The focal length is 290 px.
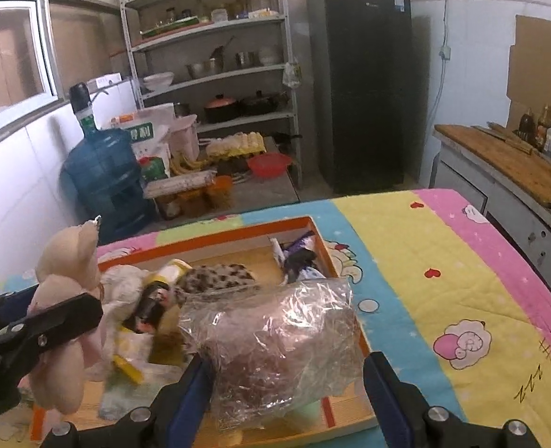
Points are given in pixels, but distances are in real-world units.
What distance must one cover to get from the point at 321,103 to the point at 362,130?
1.135 ft

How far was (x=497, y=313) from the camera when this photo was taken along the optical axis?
0.217 meters

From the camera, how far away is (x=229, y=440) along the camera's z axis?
6.42 inches

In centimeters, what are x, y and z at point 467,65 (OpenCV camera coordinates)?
(106.6, -99.4, 123.3)

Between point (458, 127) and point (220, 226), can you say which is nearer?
point (220, 226)

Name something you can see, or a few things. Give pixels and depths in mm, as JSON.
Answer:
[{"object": "bedsheet-covered table", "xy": [459, 280], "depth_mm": 260}, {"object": "leopard-print cloth", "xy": [219, 275], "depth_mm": 204}, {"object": "orange tray", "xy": [344, 426], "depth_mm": 141}]

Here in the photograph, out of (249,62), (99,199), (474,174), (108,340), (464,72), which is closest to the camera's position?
(108,340)

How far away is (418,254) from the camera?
30.2cm

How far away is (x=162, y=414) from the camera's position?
0.221 ft

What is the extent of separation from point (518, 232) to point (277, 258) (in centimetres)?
79.1

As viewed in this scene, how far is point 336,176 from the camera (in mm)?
1962

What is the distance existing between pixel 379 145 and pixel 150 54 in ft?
5.794

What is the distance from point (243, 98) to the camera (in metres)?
2.007

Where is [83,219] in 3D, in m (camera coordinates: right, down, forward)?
(-0.729, -0.053, 0.932)

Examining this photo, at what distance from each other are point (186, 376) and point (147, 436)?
0.099 ft

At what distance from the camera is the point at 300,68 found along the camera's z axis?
5.695ft

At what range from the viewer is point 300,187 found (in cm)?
215.4

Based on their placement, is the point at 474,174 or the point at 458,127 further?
the point at 458,127
